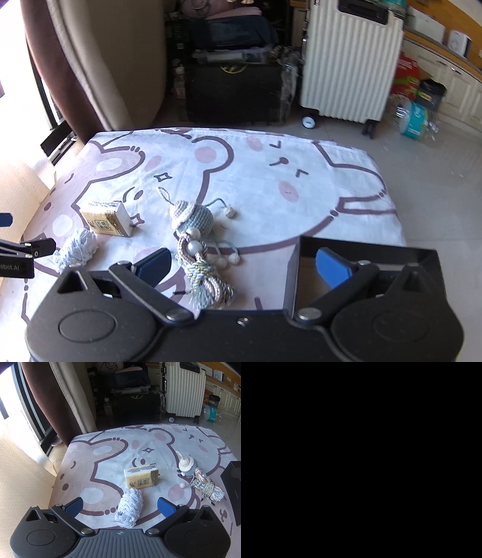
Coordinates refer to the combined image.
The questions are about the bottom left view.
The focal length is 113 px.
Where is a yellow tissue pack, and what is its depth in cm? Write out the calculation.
Location: (141, 477)
Opposite edges: (126, 480), (158, 473)
Size in pixels = √((158 − 126)² + (480 − 473)²) = 33 px
True size ≈ 7.2 cm
Distance = focal length × true size ÷ size in pixels = 113 × 7.2 ÷ 33 = 24.7 cm
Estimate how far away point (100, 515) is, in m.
0.238
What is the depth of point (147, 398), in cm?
61.0
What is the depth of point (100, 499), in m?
0.262
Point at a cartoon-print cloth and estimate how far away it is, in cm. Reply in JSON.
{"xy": [114, 455], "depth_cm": 35.0}
